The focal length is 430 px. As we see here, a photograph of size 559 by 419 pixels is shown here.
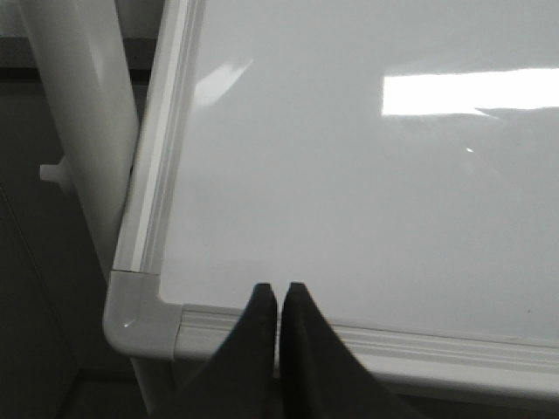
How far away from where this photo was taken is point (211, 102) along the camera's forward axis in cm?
20.1

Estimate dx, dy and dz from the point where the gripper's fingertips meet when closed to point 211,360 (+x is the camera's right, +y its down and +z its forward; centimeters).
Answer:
(-1.2, -0.3, -3.9)

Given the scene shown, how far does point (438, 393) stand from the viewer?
0.167 m

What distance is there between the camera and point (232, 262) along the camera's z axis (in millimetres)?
182

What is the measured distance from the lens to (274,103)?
0.651 ft

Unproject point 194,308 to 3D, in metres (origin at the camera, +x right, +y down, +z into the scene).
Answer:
(-0.033, 0.045, 0.168)

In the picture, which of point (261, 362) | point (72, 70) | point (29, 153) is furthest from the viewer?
point (29, 153)

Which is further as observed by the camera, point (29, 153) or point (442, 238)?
point (29, 153)

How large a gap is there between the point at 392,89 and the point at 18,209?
2.398 ft

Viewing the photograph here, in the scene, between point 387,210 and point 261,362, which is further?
point 387,210

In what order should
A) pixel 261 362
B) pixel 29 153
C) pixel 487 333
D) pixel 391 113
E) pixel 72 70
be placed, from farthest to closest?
pixel 29 153, pixel 391 113, pixel 487 333, pixel 72 70, pixel 261 362

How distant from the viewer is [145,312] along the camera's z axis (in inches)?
6.55

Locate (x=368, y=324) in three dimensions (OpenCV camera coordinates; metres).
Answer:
(0.035, 0.052, 0.171)

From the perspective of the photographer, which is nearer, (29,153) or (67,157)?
(67,157)

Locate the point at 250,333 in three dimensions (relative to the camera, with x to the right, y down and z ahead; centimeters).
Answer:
(-0.6, 2.8, 8.5)

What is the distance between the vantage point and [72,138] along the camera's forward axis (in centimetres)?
15.9

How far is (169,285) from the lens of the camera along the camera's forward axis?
180 millimetres

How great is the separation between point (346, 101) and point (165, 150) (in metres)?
0.083

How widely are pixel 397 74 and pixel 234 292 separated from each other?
0.391ft

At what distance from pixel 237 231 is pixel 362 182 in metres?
0.058

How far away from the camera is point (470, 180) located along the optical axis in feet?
0.587

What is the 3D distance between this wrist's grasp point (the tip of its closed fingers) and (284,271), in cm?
6.3

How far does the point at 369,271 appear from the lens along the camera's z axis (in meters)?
0.176

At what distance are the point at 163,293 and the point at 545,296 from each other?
14.9 centimetres

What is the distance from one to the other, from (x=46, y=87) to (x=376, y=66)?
0.438 feet

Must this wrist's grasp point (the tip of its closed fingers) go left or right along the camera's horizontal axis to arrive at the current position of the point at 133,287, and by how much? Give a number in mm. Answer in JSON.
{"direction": "left", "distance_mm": 57}

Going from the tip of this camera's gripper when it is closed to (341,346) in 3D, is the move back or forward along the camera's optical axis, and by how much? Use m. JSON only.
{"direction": "back", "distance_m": 0.034}
